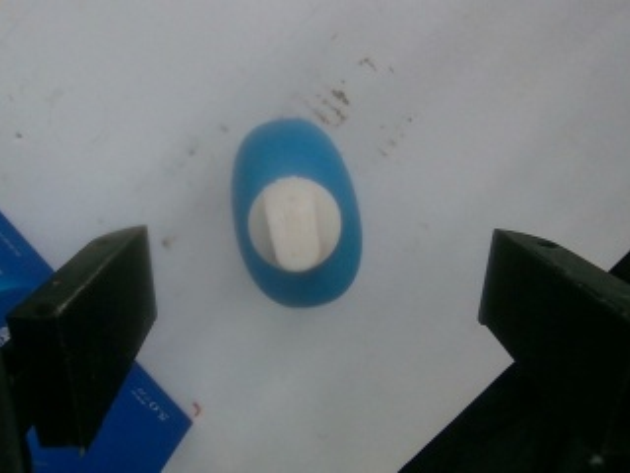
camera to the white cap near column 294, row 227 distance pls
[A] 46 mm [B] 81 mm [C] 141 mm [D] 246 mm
[C]
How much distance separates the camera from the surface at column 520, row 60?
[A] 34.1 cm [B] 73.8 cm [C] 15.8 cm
[A]
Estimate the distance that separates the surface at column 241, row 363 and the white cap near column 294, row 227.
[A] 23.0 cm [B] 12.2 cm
[A]
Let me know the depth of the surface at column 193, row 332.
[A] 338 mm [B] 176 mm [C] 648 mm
[A]
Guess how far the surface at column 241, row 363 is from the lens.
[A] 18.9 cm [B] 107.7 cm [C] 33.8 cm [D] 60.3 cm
[C]
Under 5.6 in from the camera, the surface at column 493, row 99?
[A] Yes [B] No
[B]
